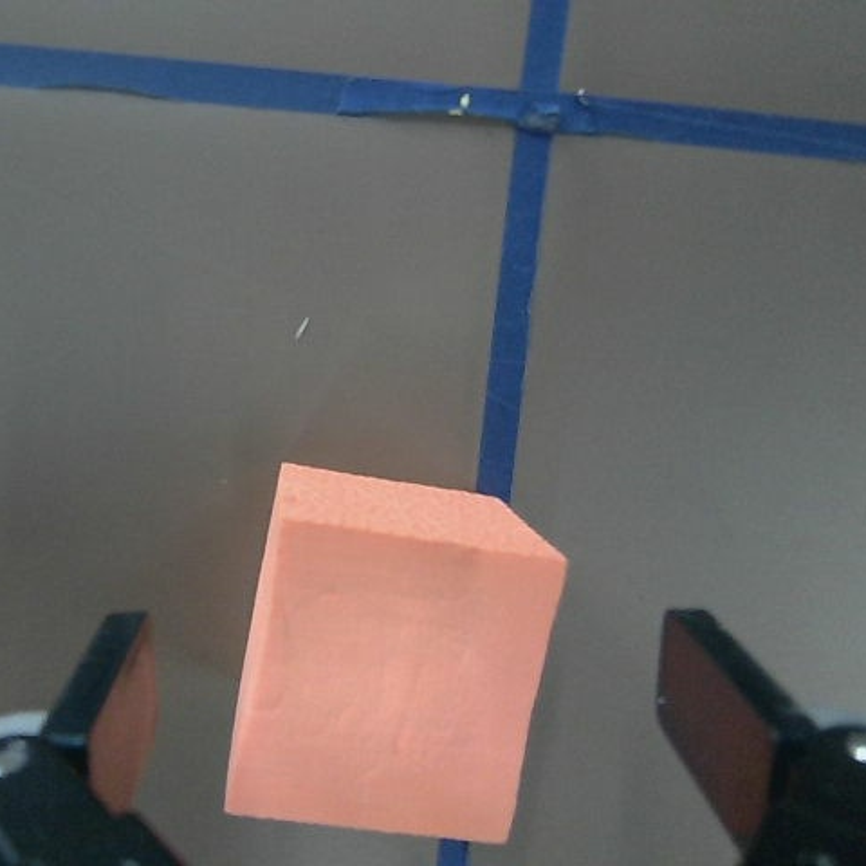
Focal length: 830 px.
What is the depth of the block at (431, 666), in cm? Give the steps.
Physical size ≈ 5.3 cm
Opposite edges: (250, 636), (538, 684)
Size in pixels = √((538 − 250)² + (684 − 636)²) = 292 px
Distance = focal length × physical size / size in pixels = 830 × 5.3 / 292 = 15.1 cm
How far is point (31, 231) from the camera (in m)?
0.201
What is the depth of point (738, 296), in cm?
22.0
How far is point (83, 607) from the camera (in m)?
0.208
